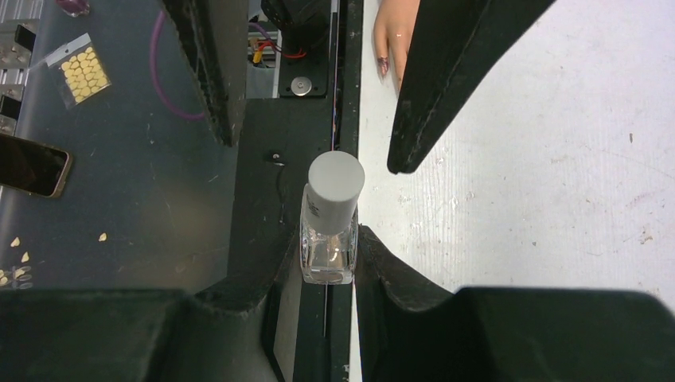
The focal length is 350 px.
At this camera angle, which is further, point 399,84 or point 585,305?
point 399,84

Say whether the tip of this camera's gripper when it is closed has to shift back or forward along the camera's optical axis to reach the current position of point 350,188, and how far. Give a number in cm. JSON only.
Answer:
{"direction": "back", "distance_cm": 5.6}

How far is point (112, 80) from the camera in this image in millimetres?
536

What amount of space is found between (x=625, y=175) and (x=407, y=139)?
1.572 ft

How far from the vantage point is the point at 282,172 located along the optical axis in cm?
47.5

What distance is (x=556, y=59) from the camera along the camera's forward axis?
1.518 ft

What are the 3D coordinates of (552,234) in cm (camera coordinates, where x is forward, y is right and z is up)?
(42.3, 26.8, -5.4)

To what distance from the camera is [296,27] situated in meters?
0.428

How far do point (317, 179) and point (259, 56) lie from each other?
1.521 ft

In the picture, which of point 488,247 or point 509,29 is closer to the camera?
point 509,29

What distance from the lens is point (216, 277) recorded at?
0.462 meters

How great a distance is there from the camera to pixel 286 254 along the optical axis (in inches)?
4.20

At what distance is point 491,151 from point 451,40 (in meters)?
0.421

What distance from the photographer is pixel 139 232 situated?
1.594 ft

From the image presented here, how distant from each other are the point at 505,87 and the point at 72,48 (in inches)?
26.38

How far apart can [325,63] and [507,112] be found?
10.13 inches

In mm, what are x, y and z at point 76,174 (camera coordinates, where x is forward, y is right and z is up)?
(514, -390, 24)

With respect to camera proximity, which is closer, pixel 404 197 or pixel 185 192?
pixel 404 197

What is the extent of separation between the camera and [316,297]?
443 mm

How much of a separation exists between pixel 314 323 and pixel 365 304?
1.213 ft

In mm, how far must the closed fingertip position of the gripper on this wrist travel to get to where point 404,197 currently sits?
318

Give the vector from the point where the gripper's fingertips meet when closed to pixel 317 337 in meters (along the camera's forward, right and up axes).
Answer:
(0.285, -0.018, -0.168)

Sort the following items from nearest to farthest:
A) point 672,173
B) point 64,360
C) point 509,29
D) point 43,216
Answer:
point 64,360 < point 509,29 < point 672,173 < point 43,216

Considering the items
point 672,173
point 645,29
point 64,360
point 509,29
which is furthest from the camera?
point 645,29

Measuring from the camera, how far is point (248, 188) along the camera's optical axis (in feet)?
1.563

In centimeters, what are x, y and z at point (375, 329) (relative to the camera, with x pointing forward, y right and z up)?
(7.8, 0.9, -3.1)

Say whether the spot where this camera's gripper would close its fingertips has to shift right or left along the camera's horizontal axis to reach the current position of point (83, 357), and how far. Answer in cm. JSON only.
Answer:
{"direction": "left", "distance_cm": 1.8}
